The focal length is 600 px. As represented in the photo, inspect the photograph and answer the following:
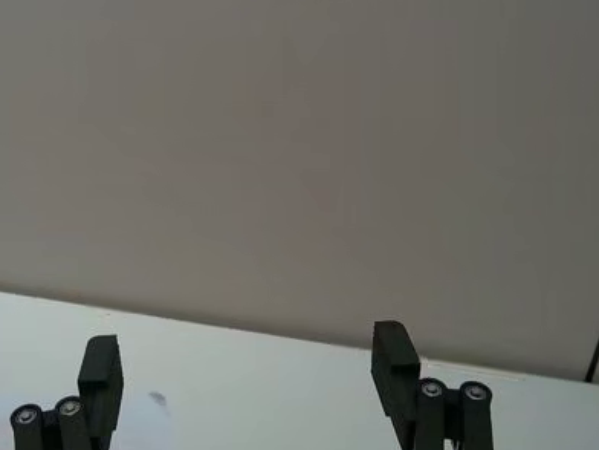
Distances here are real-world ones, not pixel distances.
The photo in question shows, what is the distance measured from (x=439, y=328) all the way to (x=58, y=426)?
327 millimetres

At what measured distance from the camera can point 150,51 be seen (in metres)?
0.365

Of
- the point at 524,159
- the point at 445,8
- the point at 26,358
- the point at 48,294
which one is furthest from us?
the point at 48,294

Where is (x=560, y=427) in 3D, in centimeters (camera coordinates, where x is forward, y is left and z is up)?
(38.7, -15.5, -12.1)

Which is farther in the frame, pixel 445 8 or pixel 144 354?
pixel 144 354

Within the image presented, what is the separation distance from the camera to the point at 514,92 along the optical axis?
0.347m

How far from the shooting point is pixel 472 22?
333mm

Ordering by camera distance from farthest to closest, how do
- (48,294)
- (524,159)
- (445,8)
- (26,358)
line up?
1. (48,294)
2. (26,358)
3. (524,159)
4. (445,8)

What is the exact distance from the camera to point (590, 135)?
1.156 ft

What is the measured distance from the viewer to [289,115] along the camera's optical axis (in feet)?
1.221

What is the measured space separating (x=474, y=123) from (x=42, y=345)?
32.1 centimetres

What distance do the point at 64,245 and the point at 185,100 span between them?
156 mm

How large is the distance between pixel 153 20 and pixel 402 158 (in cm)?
17.4

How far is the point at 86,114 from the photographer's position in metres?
0.391

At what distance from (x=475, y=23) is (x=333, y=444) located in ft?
0.825

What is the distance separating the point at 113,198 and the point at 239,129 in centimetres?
10.9

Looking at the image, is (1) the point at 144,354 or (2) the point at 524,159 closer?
(2) the point at 524,159

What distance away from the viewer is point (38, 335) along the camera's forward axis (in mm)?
419

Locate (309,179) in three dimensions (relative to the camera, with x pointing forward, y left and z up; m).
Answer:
(0.390, -0.006, 0.029)

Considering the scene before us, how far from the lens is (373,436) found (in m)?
0.371

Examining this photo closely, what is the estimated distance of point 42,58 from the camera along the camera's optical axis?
37.7cm

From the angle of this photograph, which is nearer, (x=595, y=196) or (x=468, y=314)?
(x=595, y=196)

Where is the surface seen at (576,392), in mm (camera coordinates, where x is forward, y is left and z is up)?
(411, -176, -106)
